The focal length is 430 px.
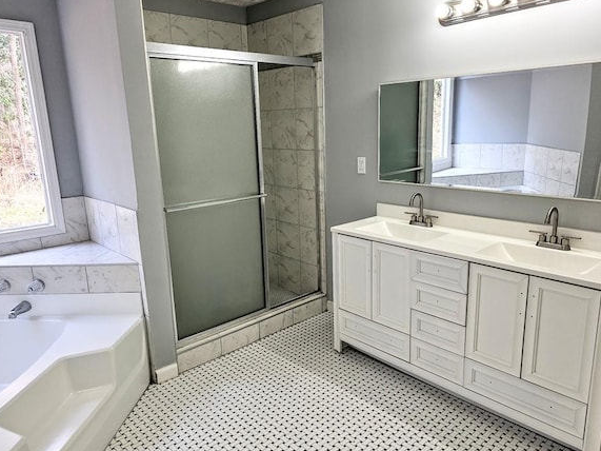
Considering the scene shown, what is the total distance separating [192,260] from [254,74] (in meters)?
1.26

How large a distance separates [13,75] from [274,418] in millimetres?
2561

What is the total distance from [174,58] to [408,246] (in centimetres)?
165

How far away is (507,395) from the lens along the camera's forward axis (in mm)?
1973

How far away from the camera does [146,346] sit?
8.12 ft

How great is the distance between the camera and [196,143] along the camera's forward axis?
2.55 m

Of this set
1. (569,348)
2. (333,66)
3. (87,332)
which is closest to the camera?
(569,348)

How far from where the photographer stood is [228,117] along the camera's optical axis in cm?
266

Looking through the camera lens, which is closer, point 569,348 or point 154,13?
point 569,348

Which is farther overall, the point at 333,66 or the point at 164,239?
the point at 333,66

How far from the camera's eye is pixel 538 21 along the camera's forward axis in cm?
196

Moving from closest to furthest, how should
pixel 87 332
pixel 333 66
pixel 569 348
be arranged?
pixel 569 348, pixel 87 332, pixel 333 66

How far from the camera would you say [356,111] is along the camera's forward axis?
2852mm

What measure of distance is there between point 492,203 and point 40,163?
9.13 ft

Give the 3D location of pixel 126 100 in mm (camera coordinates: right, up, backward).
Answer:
(-879, 632, -2132)

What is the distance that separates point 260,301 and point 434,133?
1.63 m

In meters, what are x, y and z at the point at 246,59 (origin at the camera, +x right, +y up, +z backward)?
(-0.34, 1.05, -2.66)

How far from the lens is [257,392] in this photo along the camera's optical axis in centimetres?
240

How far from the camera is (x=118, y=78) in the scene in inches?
83.8

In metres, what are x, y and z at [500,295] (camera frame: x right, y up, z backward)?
(0.89, -0.31, -1.90)

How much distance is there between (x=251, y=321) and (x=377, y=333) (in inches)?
35.5

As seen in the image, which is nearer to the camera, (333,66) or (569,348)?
(569,348)

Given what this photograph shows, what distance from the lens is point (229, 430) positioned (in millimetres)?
2108
